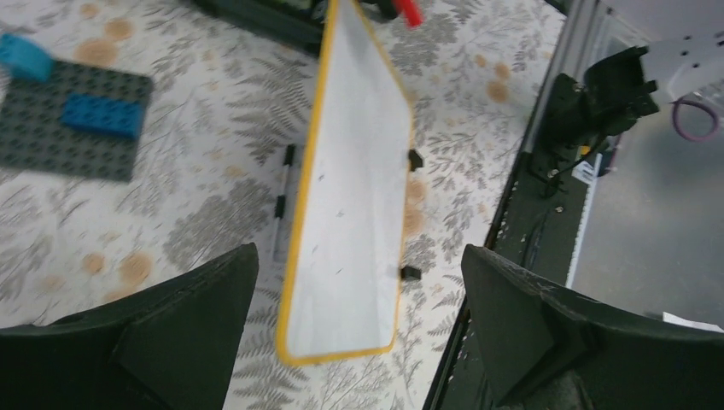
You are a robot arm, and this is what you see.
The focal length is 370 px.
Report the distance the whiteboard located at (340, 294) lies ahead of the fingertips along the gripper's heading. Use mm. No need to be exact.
55mm
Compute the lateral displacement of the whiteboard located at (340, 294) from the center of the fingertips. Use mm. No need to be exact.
left 17mm
